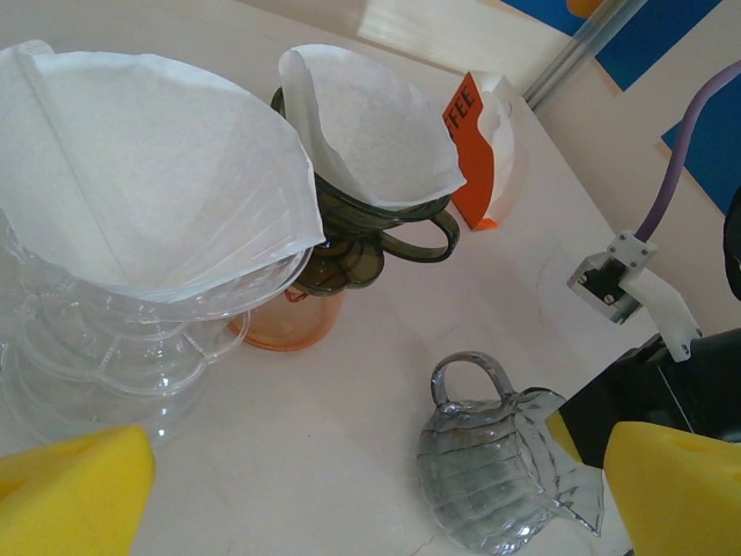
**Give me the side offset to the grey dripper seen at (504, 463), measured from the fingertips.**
77 millimeters right

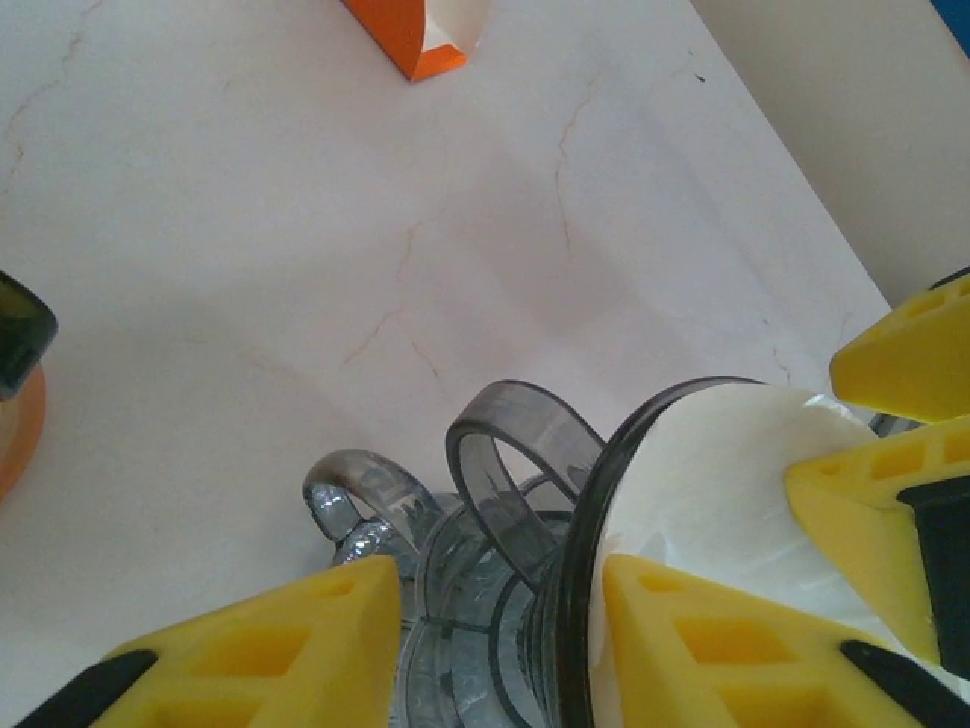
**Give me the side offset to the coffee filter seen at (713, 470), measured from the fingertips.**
43 millimeters right

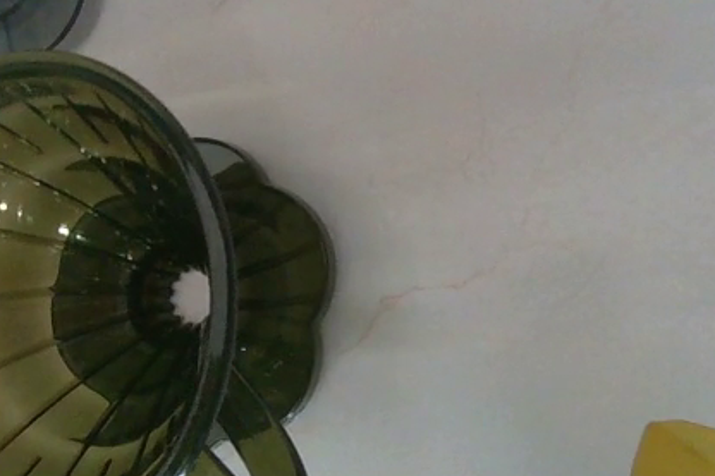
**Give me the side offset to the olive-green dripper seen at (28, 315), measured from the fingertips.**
76 millimeters left

